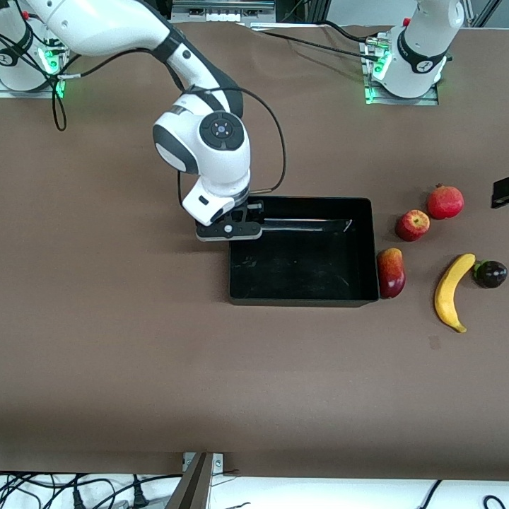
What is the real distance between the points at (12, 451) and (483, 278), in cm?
112.1
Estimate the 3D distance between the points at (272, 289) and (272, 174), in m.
0.304
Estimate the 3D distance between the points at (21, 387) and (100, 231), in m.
0.396
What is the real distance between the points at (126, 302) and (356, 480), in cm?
62.5
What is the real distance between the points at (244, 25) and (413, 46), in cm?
45.9
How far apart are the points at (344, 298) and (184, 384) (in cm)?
41.9
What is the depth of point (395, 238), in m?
1.127
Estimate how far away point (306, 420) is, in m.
0.994
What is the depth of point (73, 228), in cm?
113.5
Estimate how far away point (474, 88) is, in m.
1.265
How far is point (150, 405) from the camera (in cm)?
100.2
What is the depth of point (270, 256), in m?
1.109
